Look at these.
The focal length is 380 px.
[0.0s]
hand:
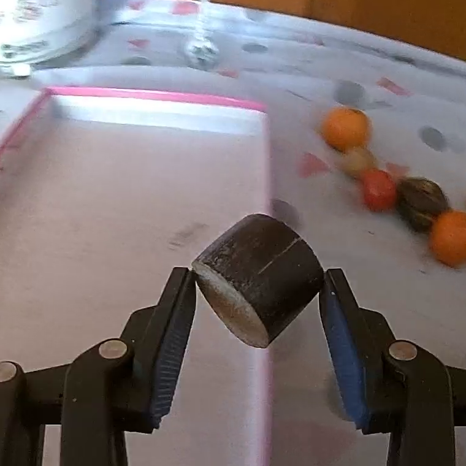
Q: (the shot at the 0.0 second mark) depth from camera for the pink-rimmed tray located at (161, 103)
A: roughly 28.7 cm
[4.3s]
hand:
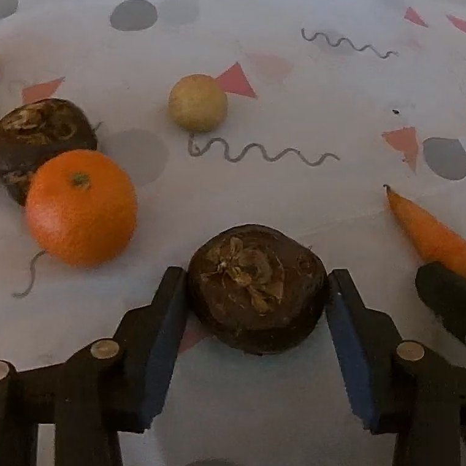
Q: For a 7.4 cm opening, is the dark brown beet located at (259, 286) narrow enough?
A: yep
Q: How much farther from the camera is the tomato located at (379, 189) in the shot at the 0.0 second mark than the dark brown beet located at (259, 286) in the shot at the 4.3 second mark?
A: 14.7 cm
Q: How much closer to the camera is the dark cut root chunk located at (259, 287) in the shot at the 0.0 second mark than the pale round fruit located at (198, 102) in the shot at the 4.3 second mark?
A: 5.3 cm
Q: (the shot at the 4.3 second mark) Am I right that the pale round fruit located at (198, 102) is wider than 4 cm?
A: nope
